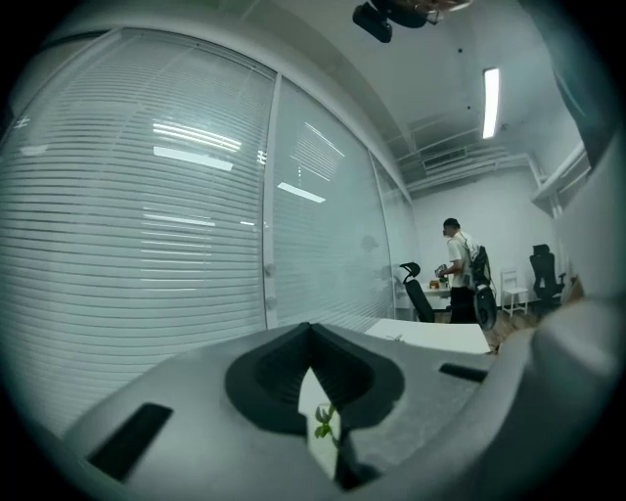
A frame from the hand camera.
> Checking: how far is the point at column 429, row 204 from my camera right now in centimetres?
259
> What's the z-distance of the point at column 438, row 185 from the camera in centimetres?
246
> Estimate, in the real 3D scene, the distance from the point at column 423, row 272 to the point at column 438, row 185. Use centimetres.
193
> what is distance of the point at column 246, row 151 to the camera
Use centimetres.
43
